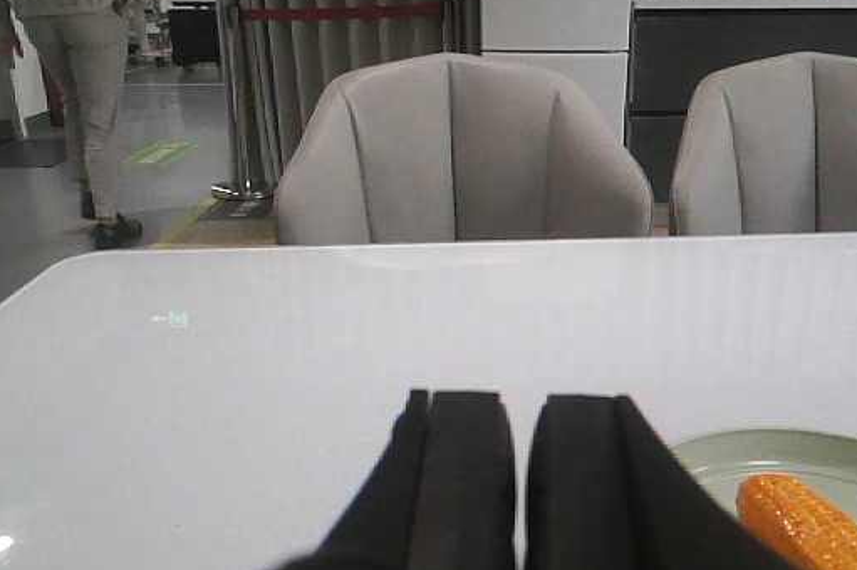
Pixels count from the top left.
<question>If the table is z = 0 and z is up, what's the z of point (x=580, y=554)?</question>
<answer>0.215 m</answer>
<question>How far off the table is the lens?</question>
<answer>0.271 m</answer>
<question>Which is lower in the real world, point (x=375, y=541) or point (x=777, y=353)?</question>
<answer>point (x=777, y=353)</answer>
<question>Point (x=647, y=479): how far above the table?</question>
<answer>0.219 m</answer>
